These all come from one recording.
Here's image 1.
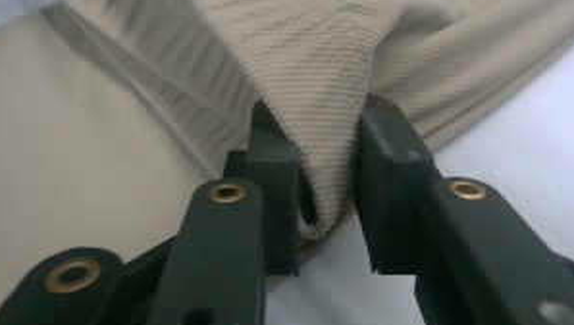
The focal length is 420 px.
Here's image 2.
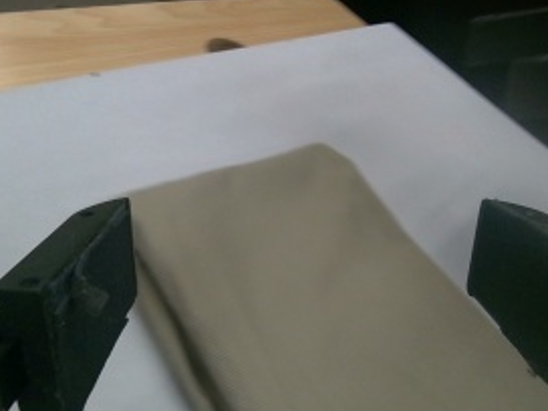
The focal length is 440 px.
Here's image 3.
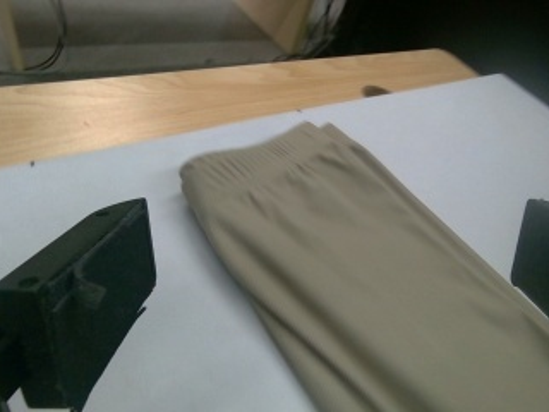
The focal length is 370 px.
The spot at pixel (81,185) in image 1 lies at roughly 13.1 centimeters from the camera.
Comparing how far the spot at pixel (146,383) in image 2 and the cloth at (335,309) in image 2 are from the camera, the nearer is the spot at pixel (146,383) in image 2.
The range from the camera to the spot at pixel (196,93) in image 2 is 30.6 centimeters.
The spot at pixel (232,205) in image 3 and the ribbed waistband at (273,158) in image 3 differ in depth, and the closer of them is the spot at pixel (232,205) in image 3.
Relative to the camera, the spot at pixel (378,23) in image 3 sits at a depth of 134.6 centimeters.
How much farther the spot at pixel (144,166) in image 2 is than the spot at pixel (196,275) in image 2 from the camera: 3.6 centimeters.
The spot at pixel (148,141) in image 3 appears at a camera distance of 25.4 centimeters.
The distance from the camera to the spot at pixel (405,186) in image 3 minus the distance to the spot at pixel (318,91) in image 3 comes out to -10.1 centimeters.
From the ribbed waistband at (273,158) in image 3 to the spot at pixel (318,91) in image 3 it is 15.9 centimeters.
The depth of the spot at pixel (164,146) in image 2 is 25.9 centimeters.
